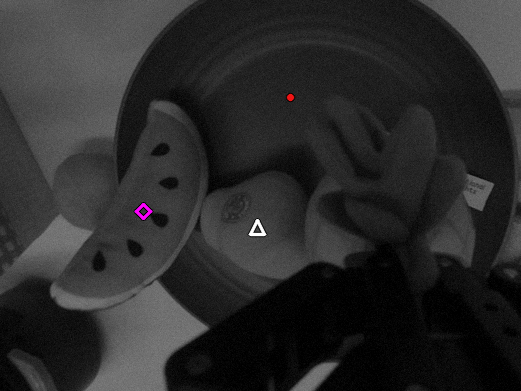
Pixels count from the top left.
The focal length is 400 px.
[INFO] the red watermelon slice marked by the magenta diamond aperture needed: 4.9 cm.
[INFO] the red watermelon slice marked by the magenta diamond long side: 12.1 cm.
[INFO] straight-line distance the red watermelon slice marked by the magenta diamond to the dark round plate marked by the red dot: 11.3 cm.
